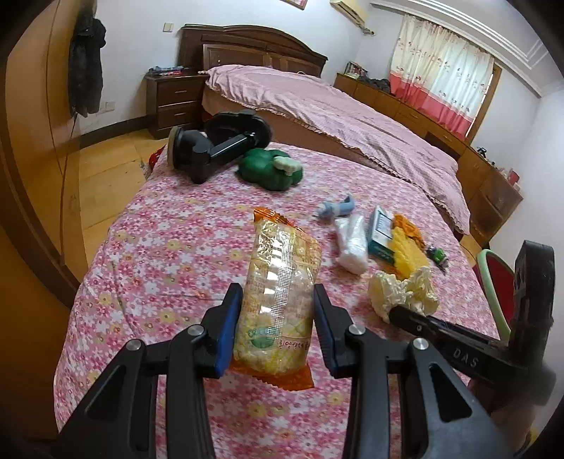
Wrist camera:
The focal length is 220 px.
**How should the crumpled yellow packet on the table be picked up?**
Gently, with a light pinch

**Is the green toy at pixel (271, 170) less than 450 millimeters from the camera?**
Yes

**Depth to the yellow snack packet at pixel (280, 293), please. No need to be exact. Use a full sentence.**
Looking through the camera, the yellow snack packet at pixel (280, 293) is about 103 millimeters away.

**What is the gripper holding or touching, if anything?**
An orange-edged packet of pale snacks

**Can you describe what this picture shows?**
A black gripper is in front of a table with a pink floral cover and various small items on it, in a bedroom with a wooden bed and a curtained window.

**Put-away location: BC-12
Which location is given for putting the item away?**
The put-away location is BC-12.

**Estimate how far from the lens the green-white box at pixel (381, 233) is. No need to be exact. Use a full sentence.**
From where the picture was taken, the green-white box at pixel (381, 233) is about 249 millimeters away.

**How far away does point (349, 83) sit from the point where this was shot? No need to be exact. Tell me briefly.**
The depth of point (349, 83) is 2725 millimeters.

